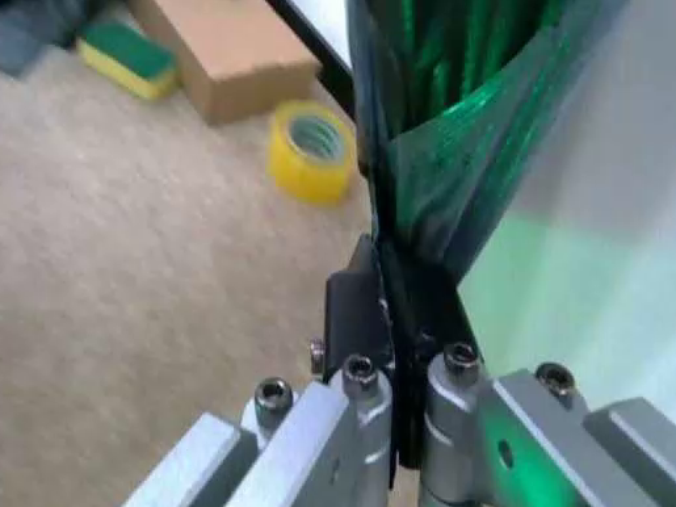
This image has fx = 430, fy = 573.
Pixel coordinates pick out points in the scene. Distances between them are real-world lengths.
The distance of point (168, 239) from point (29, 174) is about 5.8 in.
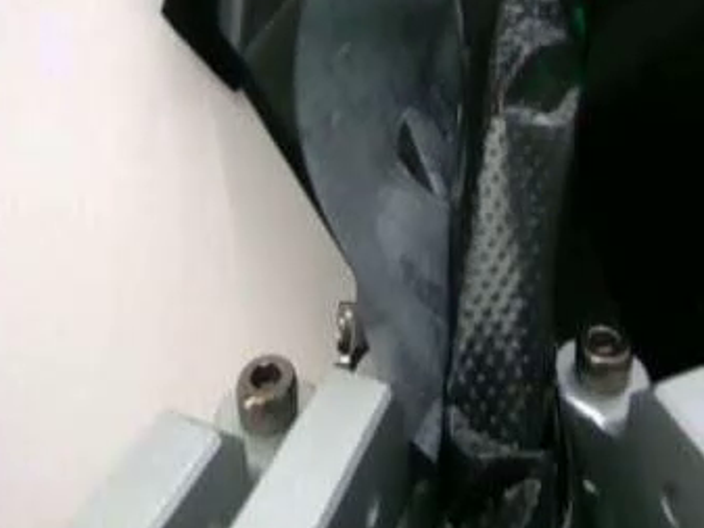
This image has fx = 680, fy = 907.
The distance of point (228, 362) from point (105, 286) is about 2.9 in.
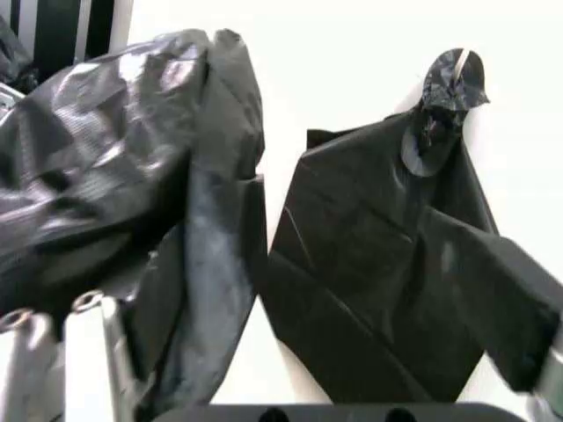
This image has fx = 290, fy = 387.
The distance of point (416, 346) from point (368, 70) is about 11.6 in.
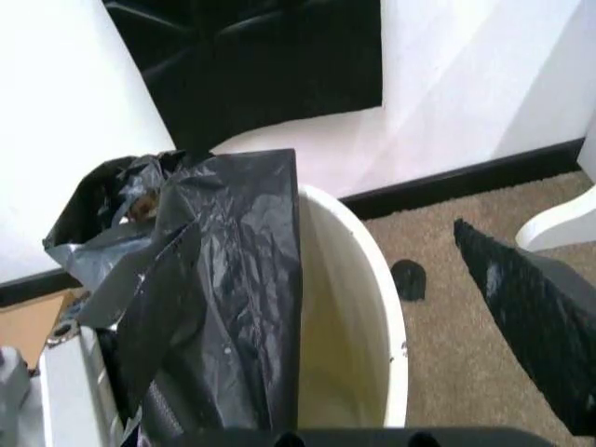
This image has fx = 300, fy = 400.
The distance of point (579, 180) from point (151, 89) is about 27.3 in.
